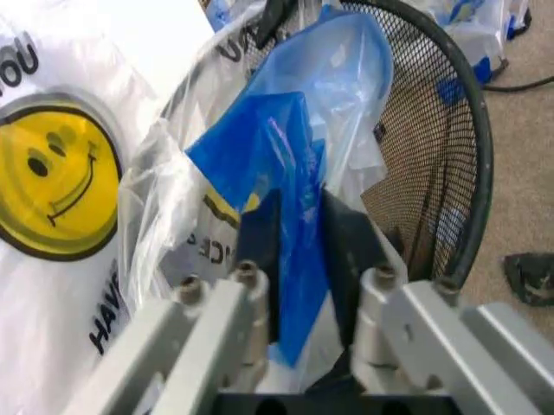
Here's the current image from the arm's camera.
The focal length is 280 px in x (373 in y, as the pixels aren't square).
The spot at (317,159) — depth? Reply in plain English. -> The range from the camera to the spot at (317,159) is 0.128 metres.
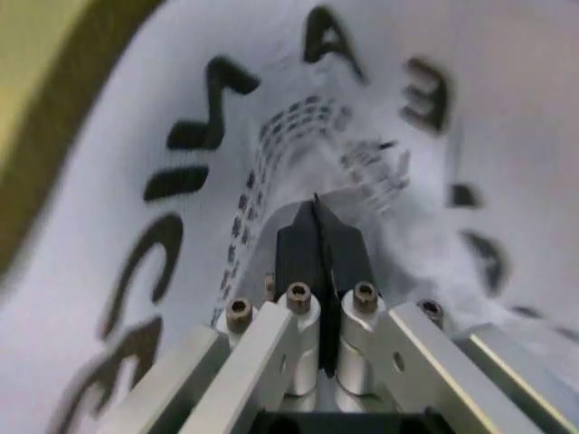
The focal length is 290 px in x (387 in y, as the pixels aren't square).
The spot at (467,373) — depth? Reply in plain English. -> The range from the camera to the spot at (467,373) is 0.061 metres.
